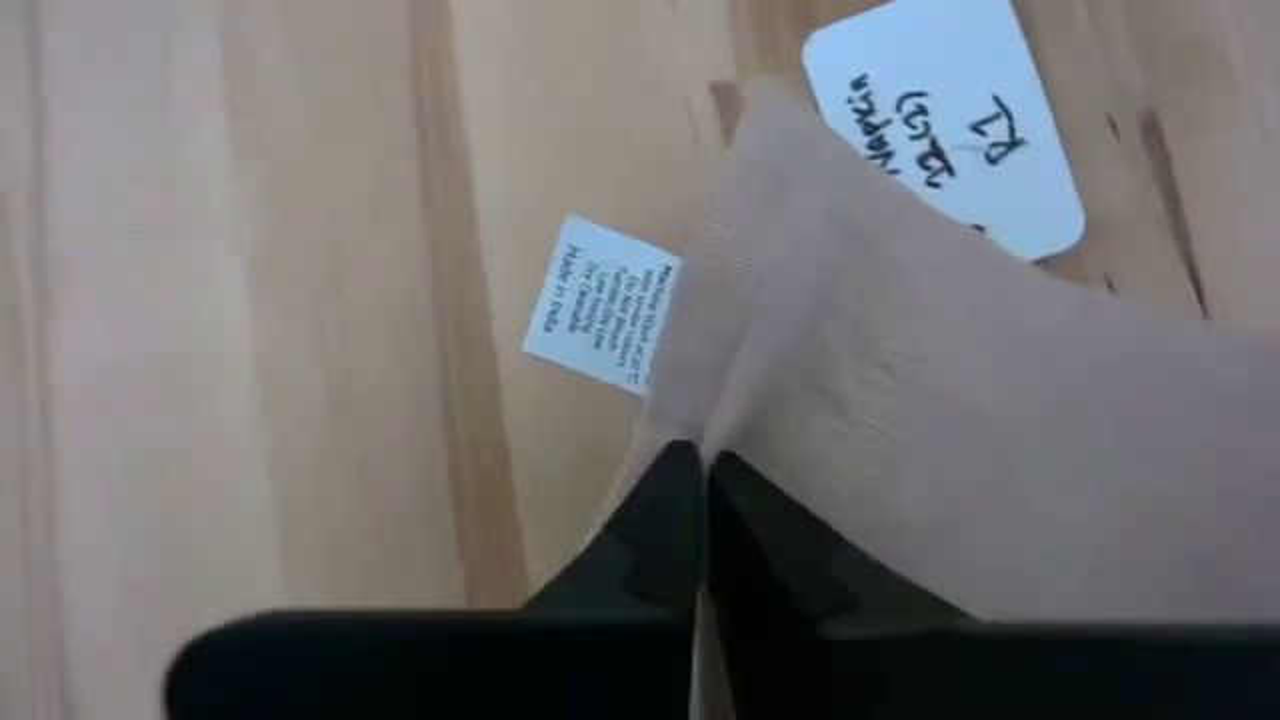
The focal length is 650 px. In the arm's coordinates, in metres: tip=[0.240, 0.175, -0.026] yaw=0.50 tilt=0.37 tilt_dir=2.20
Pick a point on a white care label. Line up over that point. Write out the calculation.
White care label: at (603, 303)
Where the gripper would land: (706, 472)
Gap right in the image ~ -0.017 m
Gap up in the image ~ 0.027 m
Image right, in the arm's axes = (cos(yaw), sin(yaw)) = (cos(0.50), sin(0.50)) = (0.878, 0.479)
Image up, in the arm's axes = (-sin(yaw), cos(yaw)) = (-0.479, 0.878)
Move = gap right * image right + gap up * image up = -0.017 * (0.878, 0.479) + 0.027 * (-0.479, 0.878) = (-0.028, 0.016) m
Goal = tip + move = (0.240, 0.175) + (-0.028, 0.016) = (0.212, 0.191) m
Distance to move = sqrt((-0.028)**2 + 0.016**2) = 0.032 m
Already lined up (within 0.02 m)? 0.032 >= 0.02, so no
